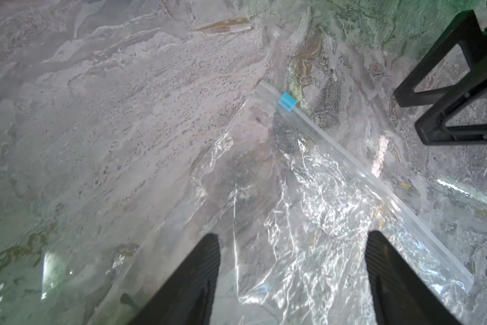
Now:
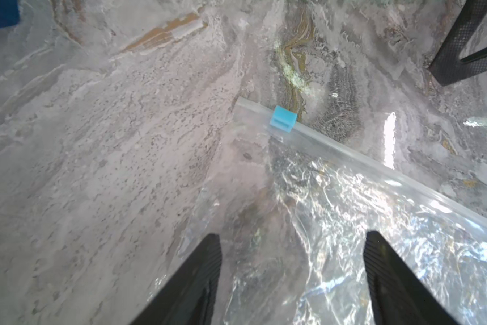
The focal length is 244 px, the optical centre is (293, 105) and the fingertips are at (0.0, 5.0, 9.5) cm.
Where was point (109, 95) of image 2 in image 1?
[181, 55]
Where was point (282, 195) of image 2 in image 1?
[274, 151]
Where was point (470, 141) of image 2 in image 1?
[413, 157]
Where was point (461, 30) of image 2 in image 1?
[418, 71]
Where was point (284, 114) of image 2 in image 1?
[289, 99]
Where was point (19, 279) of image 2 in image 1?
[101, 150]
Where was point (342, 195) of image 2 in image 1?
[314, 163]
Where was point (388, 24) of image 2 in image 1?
[373, 61]
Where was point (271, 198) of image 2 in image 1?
[267, 151]
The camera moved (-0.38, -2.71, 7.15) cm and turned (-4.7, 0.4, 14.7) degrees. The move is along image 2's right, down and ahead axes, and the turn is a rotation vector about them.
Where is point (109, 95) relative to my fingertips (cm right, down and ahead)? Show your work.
Match in image 1: (181, 55)
Lens distortion: small
Without the rotation = (181, 55) rotated by (4.7, -0.4, -14.7) degrees = (165, 65)
Disparity in x = 165 - 109 = 56 px
Pixels from centre = 165 - 293 = -128 px
Depth = (focal length * move right - pixels from centre * move ahead) / disparity = (244 * (-0.38) - (-128) * 7.15) / 56 = (-92.72 - (-915.2)) / 56 = 822.48 / 56 = 14.7 cm
Right of the camera = (x - centre x) * depth / focal length = (109 - 293) * 14.7 / 244 = -11.1 cm
Down from the camera = (y - centre y) * depth / focal length = (95 - 105) * 14.7 / 244 = -0.6 cm
From the fingertips = (right, down, depth) - fingertips = (-11.1, -0.6, 14.7) - (0.0, 5.0, 9.5) = (-11.1, -5.6, 5.2) cm
Would closing now pinch that exact spot? no
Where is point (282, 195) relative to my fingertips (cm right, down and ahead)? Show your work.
Match in image 1: (274, 151)
Lens distortion: small
Without the rotation = (274, 151) rotated by (4.7, -0.4, -14.7) degrees = (282, 134)
Disparity in y = 134 - 195 = -61 px
Pixels from centre = 134 - 105 = 29 px
Depth = (focal length * move down - pixels from centre * move ahead) / disparity = (244 * (-2.71) - 29 * 7.15) / (-61) = (-661.24 - 207.35) / (-61) = -868.59 / (-61) = 14.2 cm
Right of the camera ≈ -0.7 cm
Down from the camera ≈ 4.9 cm
From the fingertips = (right, down, depth) - fingertips = (-0.7, 4.9, 14.2) - (0.0, 5.0, 9.5) = (-0.7, -0.1, 4.7) cm
Would closing now pinch that exact spot? no
